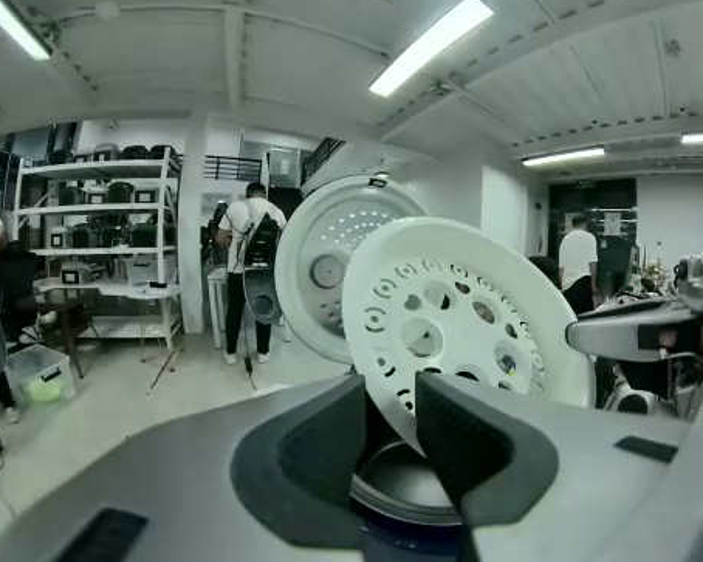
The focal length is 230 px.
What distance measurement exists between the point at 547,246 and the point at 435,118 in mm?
3573

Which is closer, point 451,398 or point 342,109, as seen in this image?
point 451,398

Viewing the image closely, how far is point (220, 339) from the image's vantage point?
2.317 meters

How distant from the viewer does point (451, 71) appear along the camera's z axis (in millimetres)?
1601

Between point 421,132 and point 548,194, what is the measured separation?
314.9cm

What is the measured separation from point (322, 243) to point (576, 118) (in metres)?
3.564

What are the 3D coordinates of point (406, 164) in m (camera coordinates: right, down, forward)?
(1.056, -2.323, 4.229)

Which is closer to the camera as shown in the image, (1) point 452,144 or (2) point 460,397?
(2) point 460,397

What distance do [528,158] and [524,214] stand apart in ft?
3.979

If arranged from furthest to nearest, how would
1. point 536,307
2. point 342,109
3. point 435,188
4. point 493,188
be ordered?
1. point 435,188
2. point 493,188
3. point 342,109
4. point 536,307

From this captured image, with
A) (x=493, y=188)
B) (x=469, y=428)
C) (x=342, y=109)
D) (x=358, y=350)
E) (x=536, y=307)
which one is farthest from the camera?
(x=493, y=188)

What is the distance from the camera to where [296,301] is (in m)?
0.290

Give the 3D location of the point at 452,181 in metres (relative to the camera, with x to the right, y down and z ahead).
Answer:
(1.588, -1.581, 3.285)

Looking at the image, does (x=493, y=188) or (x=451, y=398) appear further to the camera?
(x=493, y=188)

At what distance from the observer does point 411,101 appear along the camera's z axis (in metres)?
2.245

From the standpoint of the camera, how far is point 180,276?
7.970 feet

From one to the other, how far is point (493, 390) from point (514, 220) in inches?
167.60

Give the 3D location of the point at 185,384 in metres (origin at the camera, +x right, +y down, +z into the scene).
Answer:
(-1.363, 0.847, 1.675)

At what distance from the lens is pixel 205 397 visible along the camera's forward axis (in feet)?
5.206

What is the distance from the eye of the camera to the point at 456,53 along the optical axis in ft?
4.433

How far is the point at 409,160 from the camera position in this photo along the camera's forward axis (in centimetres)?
410.1

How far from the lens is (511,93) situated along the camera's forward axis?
166.2 centimetres

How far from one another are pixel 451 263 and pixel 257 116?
327.2cm
